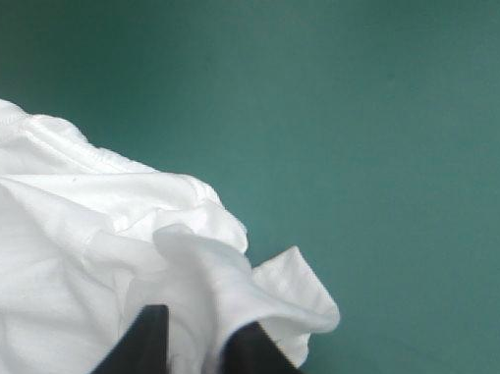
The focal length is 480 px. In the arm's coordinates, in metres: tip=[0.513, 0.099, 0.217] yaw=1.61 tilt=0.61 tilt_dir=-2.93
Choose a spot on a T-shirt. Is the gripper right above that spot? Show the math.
T-shirt: at (25, 255)
Going straight down, the gripper lands at: (219, 334)
Error right in the image ≈ -0.091 m
Error up in the image ≈ 0.035 m
Image right, in the arm's axes = (cos(yaw), sin(yaw)) = (cos(1.61), sin(1.61)) = (-0.039, 0.999)
Image up, in the arm's axes = (-sin(yaw), cos(yaw)) = (-0.999, -0.039)
Move = error right × image right + error up × image up = -0.091 × (-0.039, 0.999) + 0.035 × (-0.999, -0.039) = (-0.031, -0.092) m
Target = tip + move = (0.513, 0.099) + (-0.031, -0.092) = (0.482, 0.007) m
Length of the move = √((-0.031)² + (-0.092)²) = 0.097 m
Lined up (within 0.02 m)? 0.097 ≥ 0.02, so no
